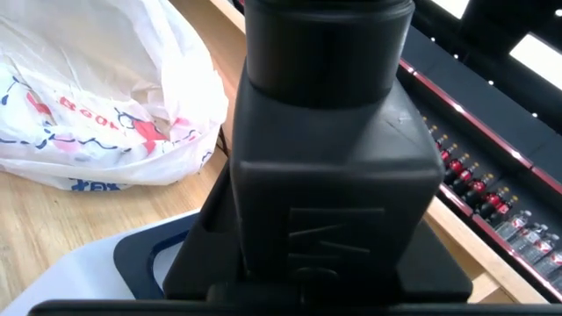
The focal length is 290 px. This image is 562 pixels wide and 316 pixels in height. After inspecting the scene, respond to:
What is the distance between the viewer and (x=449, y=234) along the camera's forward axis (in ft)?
1.018

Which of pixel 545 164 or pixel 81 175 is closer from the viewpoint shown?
pixel 81 175

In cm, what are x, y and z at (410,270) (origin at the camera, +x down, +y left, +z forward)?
(2.7, -3.2, 6.9)

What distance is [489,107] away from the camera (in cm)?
189.9

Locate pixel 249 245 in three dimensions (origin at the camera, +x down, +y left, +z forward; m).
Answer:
(0.018, 0.006, 0.061)

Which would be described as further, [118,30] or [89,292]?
[118,30]

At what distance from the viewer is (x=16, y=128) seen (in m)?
0.160

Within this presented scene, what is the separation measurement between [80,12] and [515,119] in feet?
7.616

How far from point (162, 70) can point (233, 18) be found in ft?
0.531

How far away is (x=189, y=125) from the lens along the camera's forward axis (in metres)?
0.330

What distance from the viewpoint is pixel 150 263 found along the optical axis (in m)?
0.118

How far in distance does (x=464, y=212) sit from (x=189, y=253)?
2.018m

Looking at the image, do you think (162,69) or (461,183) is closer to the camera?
(162,69)

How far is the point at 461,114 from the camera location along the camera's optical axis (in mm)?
1737

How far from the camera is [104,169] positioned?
183mm

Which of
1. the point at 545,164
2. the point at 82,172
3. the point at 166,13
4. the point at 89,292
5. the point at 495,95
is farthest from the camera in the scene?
the point at 495,95

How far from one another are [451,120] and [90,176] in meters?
2.086

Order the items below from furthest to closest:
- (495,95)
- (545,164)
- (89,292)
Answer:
(495,95) → (545,164) → (89,292)

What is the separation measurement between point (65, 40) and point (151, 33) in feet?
0.316

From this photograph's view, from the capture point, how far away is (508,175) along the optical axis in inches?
65.97

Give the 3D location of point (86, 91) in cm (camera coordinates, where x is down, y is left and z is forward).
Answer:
(-7.1, 20.3, 29.9)

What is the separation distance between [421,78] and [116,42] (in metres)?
1.907

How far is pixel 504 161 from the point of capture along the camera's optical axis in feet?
5.487
